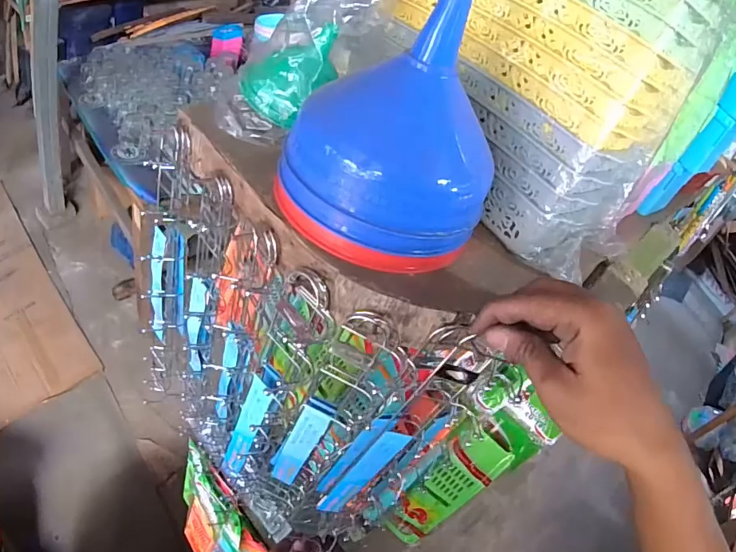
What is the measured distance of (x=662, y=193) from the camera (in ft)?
1.720

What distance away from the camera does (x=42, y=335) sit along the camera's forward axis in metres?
1.399

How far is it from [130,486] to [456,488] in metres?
1.122

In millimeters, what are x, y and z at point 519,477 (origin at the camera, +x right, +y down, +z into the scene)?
(589, 751, 1700)

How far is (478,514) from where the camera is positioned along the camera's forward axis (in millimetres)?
1553

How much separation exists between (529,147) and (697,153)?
301mm

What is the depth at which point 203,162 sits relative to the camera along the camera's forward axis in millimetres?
383

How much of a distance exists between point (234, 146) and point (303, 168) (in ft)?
0.314

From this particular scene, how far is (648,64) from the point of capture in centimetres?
25.4

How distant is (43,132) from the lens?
56.87 inches

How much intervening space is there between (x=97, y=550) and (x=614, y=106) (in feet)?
4.822

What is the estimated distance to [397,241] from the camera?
1.066 feet

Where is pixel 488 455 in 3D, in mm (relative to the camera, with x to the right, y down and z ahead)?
(125, 180, 466)

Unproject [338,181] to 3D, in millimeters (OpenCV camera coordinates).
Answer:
(-18, -60, 307)

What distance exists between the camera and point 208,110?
38.9 cm

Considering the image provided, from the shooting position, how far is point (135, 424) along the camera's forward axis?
4.369 ft

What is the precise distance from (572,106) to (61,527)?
1481 mm
